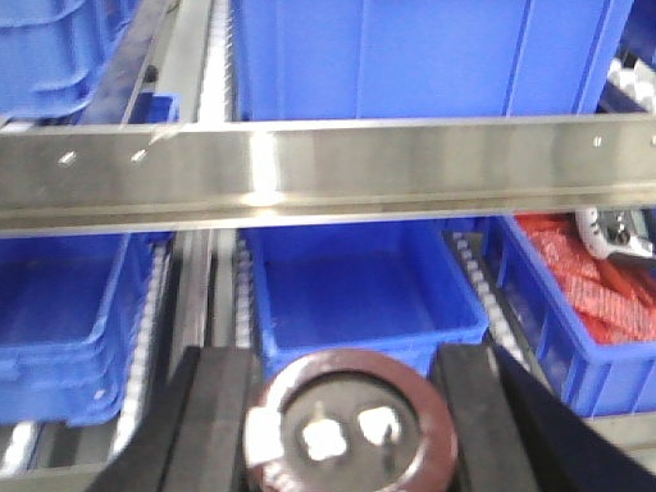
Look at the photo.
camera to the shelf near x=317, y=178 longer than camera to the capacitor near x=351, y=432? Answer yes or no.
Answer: Yes
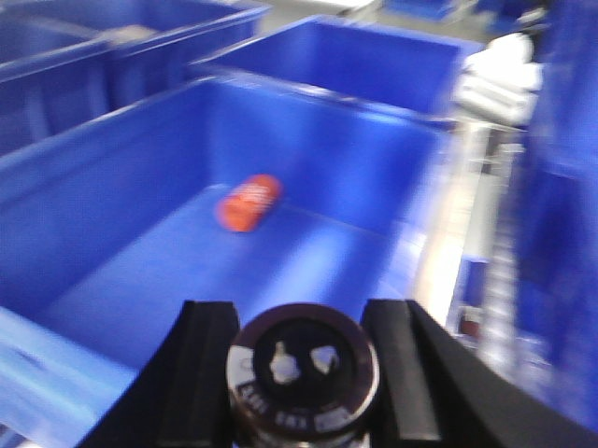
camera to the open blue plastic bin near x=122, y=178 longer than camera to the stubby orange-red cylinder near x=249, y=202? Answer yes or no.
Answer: No
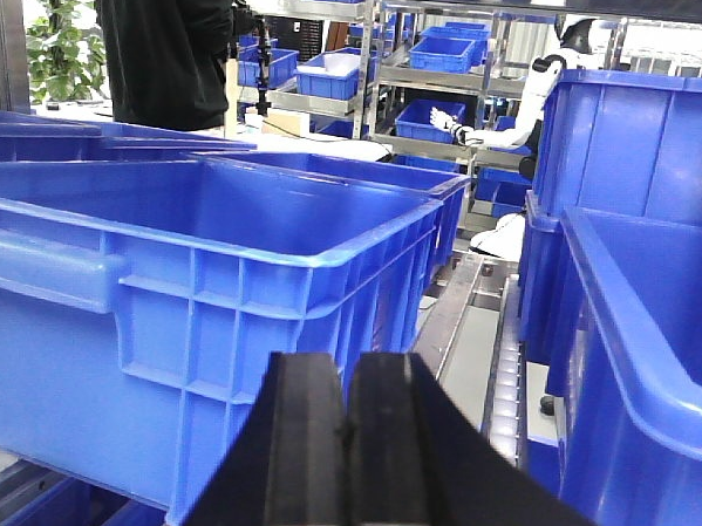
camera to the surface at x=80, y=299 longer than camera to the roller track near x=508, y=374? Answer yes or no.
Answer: No
